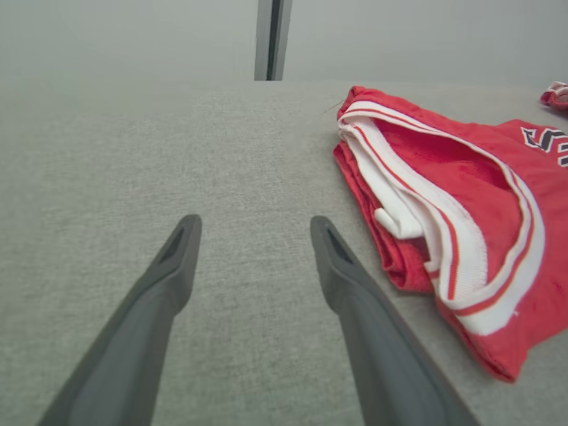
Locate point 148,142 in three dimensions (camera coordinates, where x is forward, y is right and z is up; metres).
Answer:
(0.227, -0.109, 0.057)

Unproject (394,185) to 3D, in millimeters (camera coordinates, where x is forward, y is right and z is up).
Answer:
(183, 68, 17)

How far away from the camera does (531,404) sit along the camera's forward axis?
0.415 feet

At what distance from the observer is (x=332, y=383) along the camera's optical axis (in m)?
0.123

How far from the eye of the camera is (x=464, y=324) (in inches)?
5.28

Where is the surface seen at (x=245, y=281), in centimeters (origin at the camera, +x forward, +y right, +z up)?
(14.7, -1.9, -3.5)

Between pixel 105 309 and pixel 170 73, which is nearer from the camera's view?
pixel 105 309

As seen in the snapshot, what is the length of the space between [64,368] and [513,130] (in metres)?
0.331

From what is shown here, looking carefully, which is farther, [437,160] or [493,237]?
[437,160]

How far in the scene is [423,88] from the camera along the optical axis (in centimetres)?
36.6

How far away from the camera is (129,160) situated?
0.207m

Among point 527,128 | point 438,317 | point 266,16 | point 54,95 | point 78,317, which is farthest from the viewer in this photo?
point 266,16

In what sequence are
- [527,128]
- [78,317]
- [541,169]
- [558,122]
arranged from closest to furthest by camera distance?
[78,317], [541,169], [527,128], [558,122]

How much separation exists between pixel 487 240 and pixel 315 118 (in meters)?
0.179

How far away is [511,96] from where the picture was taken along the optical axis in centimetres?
37.8

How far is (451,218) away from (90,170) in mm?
232

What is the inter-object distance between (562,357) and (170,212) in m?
0.219

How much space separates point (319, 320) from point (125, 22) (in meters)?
0.645

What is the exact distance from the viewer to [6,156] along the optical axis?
0.200m

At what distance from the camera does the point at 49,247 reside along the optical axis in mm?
148

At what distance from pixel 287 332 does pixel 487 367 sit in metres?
0.088

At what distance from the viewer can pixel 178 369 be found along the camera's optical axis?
0.386 feet

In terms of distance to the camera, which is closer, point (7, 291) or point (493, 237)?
point (7, 291)
